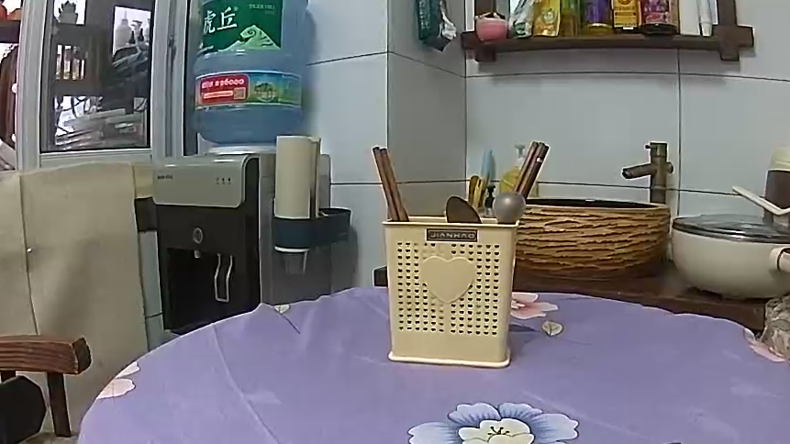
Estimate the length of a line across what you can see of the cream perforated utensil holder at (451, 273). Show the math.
Actual span ≈ 12.9 cm
Edge pixels: (388, 287), (510, 295)
Span in the image = √((510 − 388)² + (295 − 287)²) = 122 px
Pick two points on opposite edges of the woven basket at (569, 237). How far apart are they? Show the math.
Actual span ≈ 14.2 cm
Edge pixels: (591, 275), (593, 200)
Span in the image = √((593 − 591)² + (275 − 200)²) = 75 px
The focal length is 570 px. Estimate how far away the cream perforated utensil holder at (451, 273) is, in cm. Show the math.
Depth = focal length × actual span ÷ span in the image = 570 × 12.9 ÷ 122 = 60.3 cm
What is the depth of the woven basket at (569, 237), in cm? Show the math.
Depth = focal length × actual span ÷ span in the image = 570 × 14.2 ÷ 75 = 107.9 cm
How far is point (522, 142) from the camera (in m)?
1.469
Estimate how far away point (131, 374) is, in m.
0.553
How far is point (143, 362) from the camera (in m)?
0.592
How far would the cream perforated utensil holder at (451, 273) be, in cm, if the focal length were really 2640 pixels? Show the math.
Depth = focal length × actual span ÷ span in the image = 2640 × 12.9 ÷ 122 = 279.1 cm
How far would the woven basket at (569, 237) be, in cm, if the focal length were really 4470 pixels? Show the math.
Depth = focal length × actual span ÷ span in the image = 4470 × 14.2 ÷ 75 = 846.3 cm
